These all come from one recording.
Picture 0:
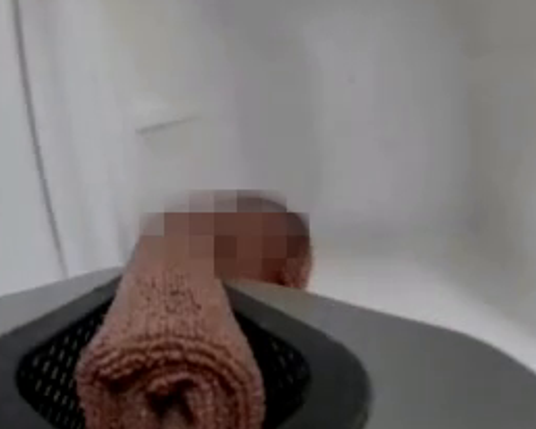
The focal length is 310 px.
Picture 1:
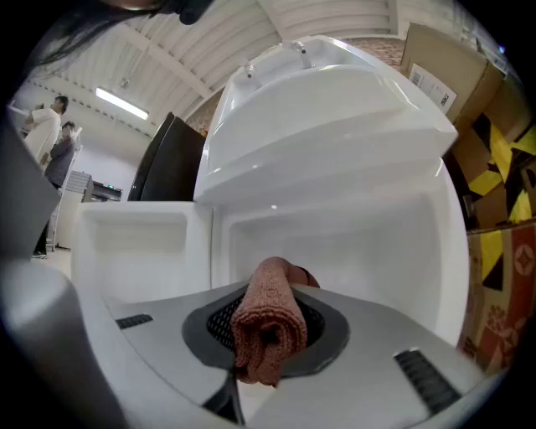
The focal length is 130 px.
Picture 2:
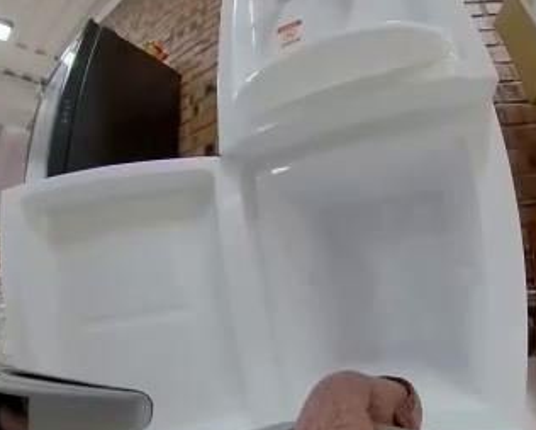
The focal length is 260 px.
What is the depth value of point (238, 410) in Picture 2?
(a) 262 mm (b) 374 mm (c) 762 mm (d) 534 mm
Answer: (a)
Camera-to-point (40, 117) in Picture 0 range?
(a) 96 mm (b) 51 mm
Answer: (a)
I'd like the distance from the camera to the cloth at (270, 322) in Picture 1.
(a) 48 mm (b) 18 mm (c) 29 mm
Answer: (a)
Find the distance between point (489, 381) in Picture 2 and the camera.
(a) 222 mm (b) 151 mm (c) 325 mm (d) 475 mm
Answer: (b)
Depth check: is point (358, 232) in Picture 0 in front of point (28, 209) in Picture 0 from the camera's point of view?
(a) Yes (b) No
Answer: (b)
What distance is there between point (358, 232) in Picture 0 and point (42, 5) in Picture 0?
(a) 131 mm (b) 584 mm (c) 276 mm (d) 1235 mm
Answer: (c)
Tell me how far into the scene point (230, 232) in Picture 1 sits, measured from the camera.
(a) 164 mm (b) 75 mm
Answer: (a)
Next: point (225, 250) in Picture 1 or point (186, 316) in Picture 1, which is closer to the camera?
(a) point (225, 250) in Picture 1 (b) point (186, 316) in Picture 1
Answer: (b)
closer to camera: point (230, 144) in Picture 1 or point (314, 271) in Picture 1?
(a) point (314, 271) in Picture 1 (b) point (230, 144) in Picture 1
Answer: (b)
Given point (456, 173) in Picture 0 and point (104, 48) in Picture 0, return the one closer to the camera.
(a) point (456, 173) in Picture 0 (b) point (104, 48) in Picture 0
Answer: (b)
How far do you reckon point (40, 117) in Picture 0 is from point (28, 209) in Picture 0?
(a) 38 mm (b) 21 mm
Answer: (a)
